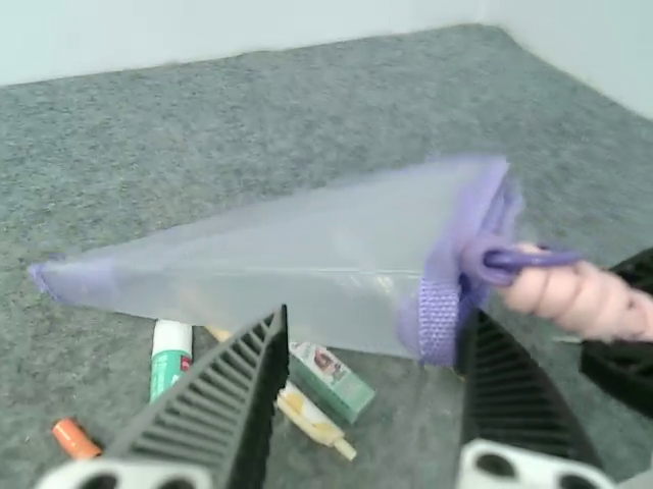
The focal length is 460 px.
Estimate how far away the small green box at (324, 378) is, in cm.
24.7
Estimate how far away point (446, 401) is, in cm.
26.2
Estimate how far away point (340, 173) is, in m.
0.395
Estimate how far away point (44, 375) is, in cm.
23.3
